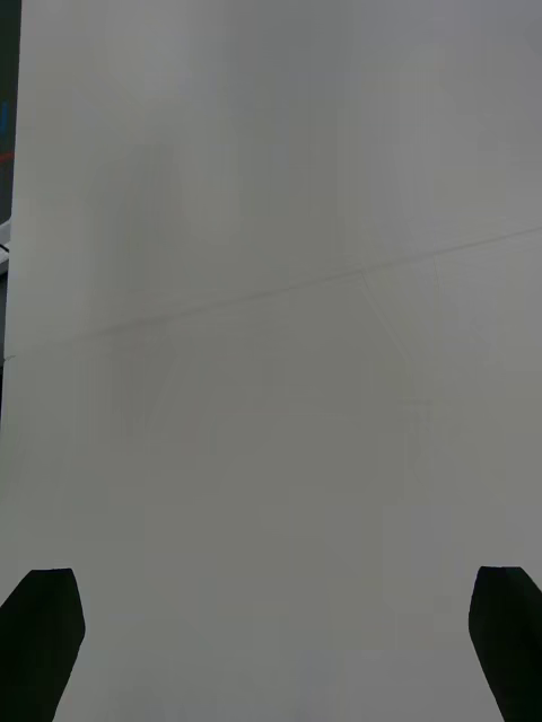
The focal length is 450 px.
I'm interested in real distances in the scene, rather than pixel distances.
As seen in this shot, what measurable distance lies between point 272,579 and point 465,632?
0.121m

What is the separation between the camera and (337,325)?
12.98 inches

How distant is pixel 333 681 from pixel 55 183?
50.0cm

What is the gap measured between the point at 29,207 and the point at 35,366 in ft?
0.582

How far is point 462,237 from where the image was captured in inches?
12.51

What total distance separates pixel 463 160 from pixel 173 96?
0.285 meters

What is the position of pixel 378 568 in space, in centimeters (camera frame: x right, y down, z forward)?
(7.3, 13.2, 28.3)

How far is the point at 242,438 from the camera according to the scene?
1.084 ft

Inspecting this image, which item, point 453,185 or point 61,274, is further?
point 61,274

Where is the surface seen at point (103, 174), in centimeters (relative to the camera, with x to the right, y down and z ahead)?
(-16.1, -18.7, 43.8)

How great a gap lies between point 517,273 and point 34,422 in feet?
1.325

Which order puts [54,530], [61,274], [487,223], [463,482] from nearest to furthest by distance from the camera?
[463,482] → [487,223] → [54,530] → [61,274]

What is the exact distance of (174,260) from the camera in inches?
15.25

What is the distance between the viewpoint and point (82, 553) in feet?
1.136

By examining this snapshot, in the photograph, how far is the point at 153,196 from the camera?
1.352 ft

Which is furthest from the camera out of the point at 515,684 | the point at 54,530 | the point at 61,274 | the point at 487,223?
the point at 61,274

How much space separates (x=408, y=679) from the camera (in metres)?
0.264

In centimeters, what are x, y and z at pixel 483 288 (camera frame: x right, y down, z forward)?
(15.1, -5.1, 30.5)

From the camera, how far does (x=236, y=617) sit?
0.987 feet

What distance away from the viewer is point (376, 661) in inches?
10.65

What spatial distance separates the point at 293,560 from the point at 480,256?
0.248 metres

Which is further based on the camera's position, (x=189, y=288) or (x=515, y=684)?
(x=189, y=288)

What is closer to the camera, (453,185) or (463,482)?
(463,482)
